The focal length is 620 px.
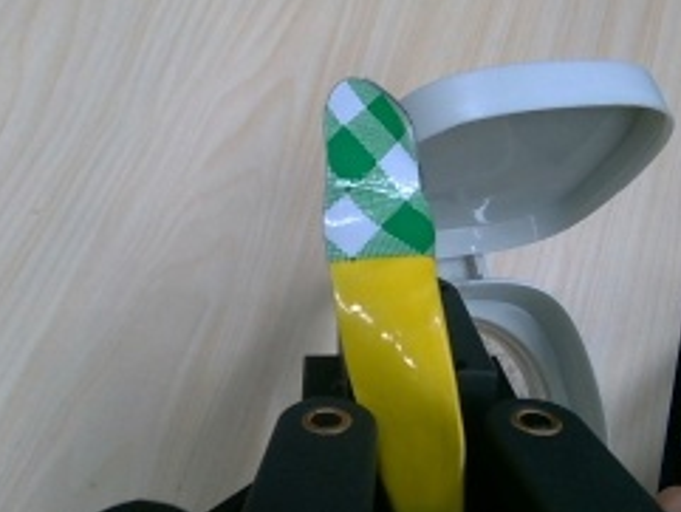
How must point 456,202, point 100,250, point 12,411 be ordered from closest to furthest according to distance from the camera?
point 456,202, point 12,411, point 100,250

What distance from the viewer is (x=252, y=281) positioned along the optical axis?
28.9 centimetres

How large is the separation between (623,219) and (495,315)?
0.558 ft

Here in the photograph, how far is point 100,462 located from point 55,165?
141mm

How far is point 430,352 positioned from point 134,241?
0.763 feet

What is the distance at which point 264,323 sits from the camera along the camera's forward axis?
28.4cm

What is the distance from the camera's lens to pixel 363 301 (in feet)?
0.283

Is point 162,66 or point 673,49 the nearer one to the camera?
point 162,66

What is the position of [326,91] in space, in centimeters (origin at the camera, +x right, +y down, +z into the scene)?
(-0.7, -8.7, 33.0)

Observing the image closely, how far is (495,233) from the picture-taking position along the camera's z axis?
0.192m

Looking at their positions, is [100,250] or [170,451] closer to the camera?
[170,451]

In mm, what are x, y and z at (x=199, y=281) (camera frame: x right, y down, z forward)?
(-66, 12, 286)

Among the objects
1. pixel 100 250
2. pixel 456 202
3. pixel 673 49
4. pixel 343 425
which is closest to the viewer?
pixel 343 425

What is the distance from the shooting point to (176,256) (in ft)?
0.946

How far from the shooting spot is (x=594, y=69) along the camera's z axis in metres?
0.131

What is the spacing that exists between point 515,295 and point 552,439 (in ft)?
0.434

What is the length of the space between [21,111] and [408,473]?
0.965ft

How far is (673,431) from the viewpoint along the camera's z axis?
1.169 feet

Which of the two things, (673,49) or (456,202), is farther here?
(673,49)

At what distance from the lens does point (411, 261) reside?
0.288 ft

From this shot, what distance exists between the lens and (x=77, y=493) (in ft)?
0.813

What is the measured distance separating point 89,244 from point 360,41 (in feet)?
0.595

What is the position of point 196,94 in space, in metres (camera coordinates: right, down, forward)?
(-0.074, -0.082, 0.318)
